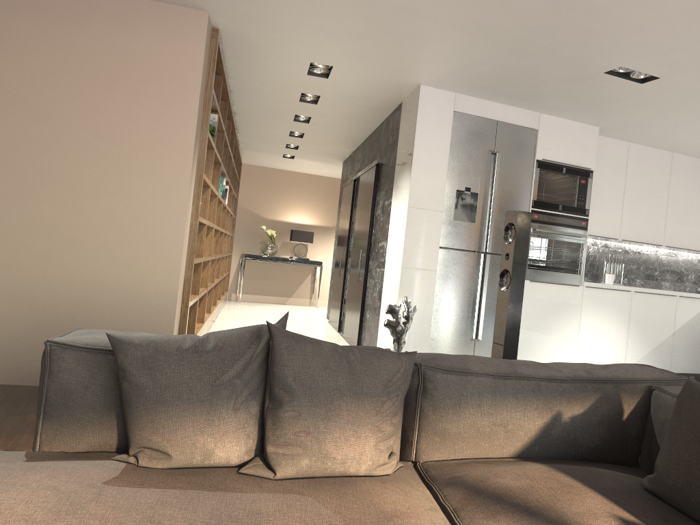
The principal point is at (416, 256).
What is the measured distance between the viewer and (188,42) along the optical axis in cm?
392

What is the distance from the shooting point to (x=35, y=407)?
3.29 m

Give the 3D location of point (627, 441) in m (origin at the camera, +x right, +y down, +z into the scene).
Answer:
(0.70, 0.62, 2.01)

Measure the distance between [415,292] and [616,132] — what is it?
266cm

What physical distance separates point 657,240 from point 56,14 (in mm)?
5719

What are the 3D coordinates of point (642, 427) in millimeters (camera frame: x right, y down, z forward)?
(766, 580, 2039)

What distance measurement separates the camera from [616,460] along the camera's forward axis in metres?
2.01

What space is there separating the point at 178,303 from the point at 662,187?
502cm

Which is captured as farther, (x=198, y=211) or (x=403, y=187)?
(x=403, y=187)

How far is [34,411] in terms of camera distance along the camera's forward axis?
3203mm

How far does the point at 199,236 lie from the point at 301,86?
1635 mm

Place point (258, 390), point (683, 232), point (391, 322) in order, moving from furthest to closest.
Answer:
point (683, 232) → point (391, 322) → point (258, 390)

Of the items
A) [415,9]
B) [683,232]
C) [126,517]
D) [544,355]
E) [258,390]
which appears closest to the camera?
[126,517]

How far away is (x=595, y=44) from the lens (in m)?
3.80

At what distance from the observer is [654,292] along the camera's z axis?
6145 mm

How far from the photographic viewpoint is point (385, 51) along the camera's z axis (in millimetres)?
4340

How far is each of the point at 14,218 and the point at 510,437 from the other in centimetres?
338

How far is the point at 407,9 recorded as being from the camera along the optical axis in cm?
358

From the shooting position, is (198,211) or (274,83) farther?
(274,83)

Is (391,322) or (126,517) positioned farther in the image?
(391,322)

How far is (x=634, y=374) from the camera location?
2145 mm

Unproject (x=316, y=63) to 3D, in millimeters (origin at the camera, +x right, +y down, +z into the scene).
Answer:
(-803, -1556, 4841)

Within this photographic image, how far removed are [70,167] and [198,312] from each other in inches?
98.2
